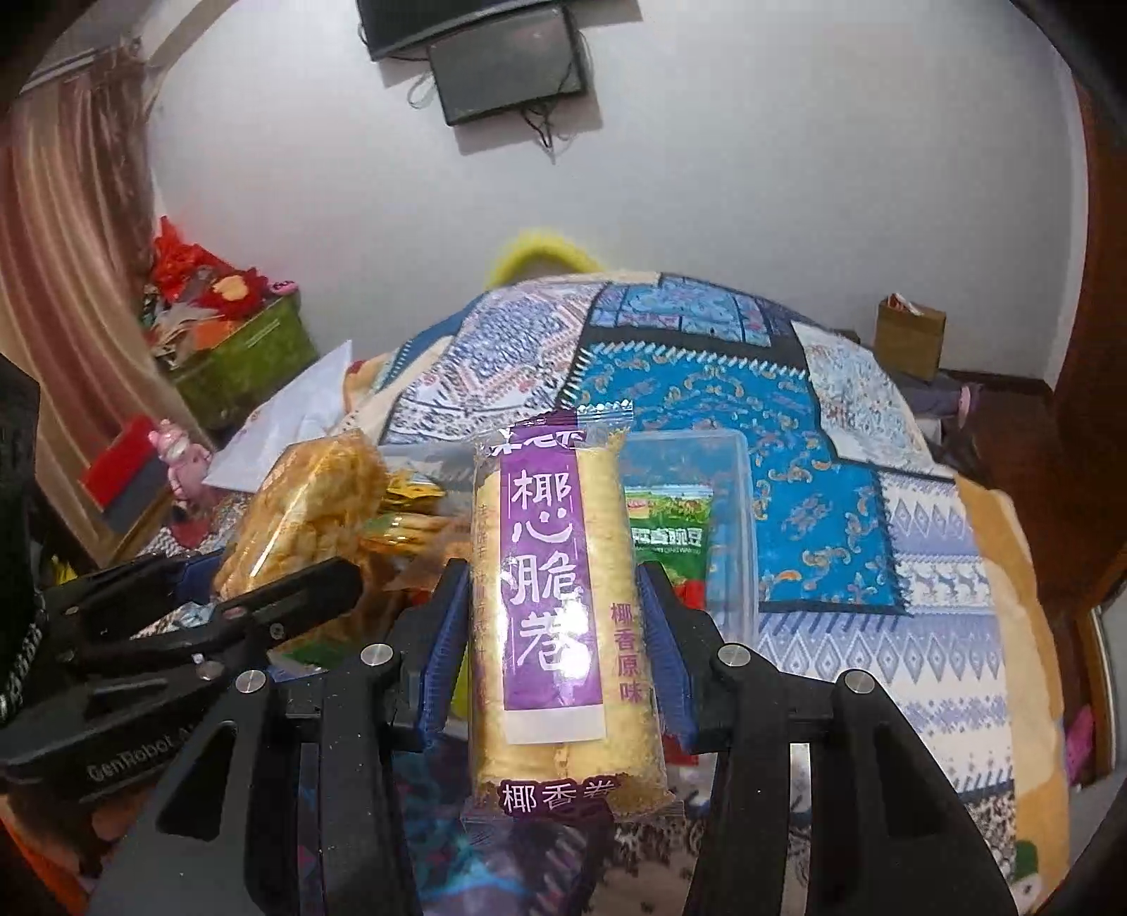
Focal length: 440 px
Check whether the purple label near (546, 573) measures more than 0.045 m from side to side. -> No.
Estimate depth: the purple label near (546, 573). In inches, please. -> Approximately 4.1 in.
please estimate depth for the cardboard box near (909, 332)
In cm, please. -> Approximately 78.9 cm.
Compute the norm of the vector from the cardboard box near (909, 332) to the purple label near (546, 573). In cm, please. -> Approximately 120.1 cm.
